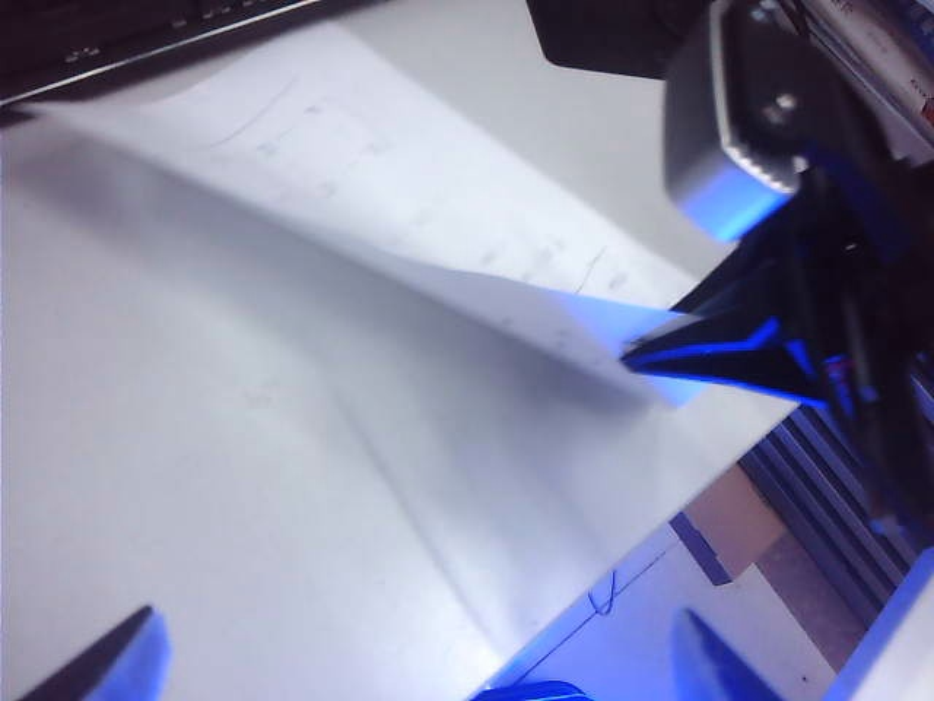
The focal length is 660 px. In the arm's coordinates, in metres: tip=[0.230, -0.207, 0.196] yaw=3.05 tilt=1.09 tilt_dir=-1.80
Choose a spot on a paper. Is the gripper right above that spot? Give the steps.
Paper: at (310, 130)
Going straight down, the gripper lands: below the picture
Error right in the picture ≈ -0.047 m
Error up in the picture ≈ 0.272 m
Picture right, in the arm's axes = (cos(yaw), sin(yaw)) = (cos(3.05), sin(3.05)) = (-0.996, 0.091)
Picture up, in the arm's axes = (-sin(yaw), cos(yaw)) = (-0.091, -0.996)
Move = error right × picture right + error up × picture up = -0.047 × (-0.996, 0.091) + 0.272 × (-0.091, -0.996) = (0.022, -0.275) m
Goal = tip + move = (0.230, -0.207) + (0.022, -0.275) = (0.252, -0.482) m
Distance to move = √(0.022² + (-0.275)²) = 0.276 m
Lined up (within 0.02 m)? 0.276 ≥ 0.02, so no
